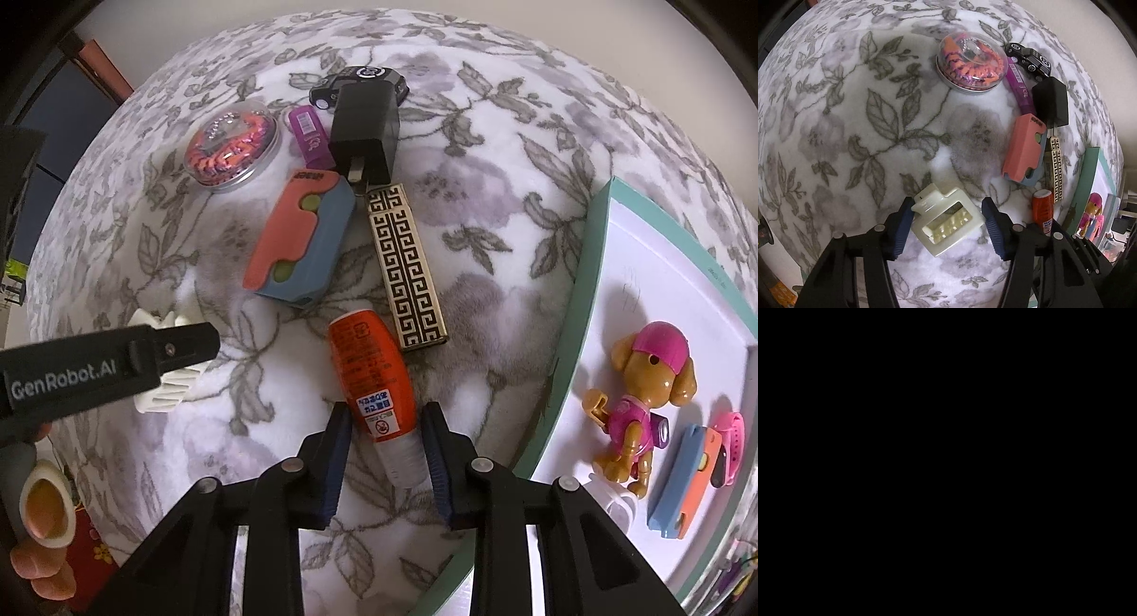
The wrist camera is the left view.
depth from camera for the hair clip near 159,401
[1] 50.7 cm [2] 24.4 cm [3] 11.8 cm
3
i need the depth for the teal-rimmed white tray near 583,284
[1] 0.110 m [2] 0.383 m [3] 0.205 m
1
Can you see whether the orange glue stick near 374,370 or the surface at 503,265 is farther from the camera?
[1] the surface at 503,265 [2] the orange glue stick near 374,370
1
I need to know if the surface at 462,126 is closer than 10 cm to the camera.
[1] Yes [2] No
2
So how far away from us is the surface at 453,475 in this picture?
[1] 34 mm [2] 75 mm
2
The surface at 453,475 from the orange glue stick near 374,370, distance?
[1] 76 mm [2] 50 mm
2
